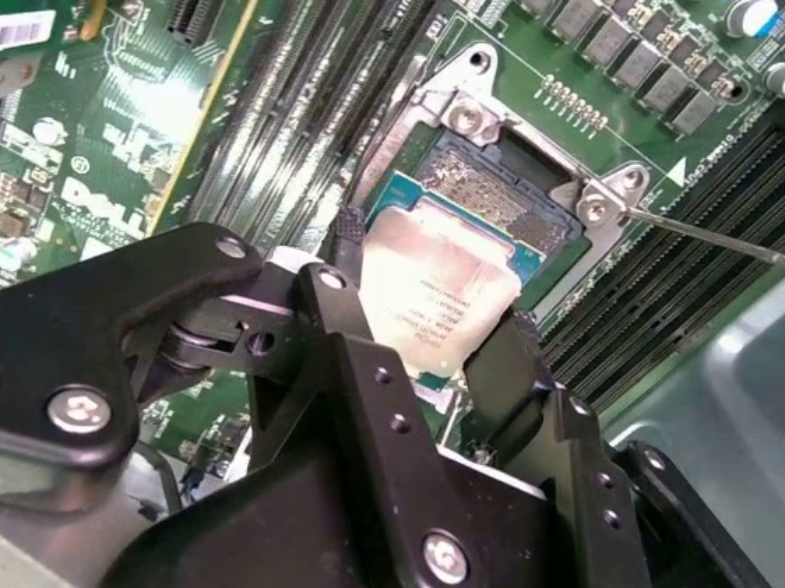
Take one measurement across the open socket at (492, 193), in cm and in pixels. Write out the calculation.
Physical span ~ 5.1 cm
Opposite edges: (427, 151), (568, 243)
Span in pixels = sqrt((568 - 427)**2 + (243 - 151)**2) = 168 px
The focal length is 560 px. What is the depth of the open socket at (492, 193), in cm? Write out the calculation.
Distance from the camera = focal length * physical span / span in pixels = 560 * 5.1 / 168 = 17.0 cm
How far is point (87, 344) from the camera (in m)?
0.069
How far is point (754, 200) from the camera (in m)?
0.159
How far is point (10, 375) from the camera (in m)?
0.060
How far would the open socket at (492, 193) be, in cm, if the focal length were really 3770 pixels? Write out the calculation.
Distance from the camera = focal length * physical span / span in pixels = 3770 * 5.1 / 168 = 114.4 cm
